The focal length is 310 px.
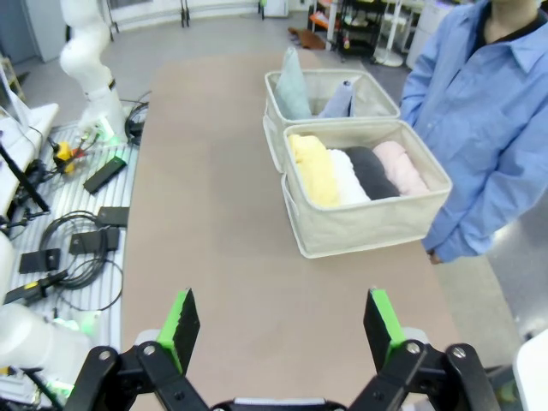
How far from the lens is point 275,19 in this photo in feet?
12.054

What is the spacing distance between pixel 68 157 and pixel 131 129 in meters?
0.243

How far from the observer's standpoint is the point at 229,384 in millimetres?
435

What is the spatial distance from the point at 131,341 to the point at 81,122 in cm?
80.1

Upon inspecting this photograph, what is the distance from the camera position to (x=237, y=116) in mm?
825

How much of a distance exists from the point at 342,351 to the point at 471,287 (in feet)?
4.869

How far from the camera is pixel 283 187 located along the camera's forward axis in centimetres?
64.3

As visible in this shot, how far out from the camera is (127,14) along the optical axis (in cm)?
341.4

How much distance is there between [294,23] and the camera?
357.4cm

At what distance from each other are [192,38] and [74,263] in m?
3.438

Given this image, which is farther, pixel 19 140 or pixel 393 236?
pixel 19 140

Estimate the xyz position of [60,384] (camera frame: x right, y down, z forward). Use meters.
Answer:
(-0.432, 0.344, 0.447)

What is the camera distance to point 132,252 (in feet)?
1.861

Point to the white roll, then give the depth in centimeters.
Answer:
[348,176], 58.9 centimeters

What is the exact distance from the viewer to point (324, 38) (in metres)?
3.140

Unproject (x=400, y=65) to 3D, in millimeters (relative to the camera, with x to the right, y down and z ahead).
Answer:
(1349, -1591, 2919)

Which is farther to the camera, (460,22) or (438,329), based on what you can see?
(460,22)

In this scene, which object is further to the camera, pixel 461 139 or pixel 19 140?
pixel 19 140
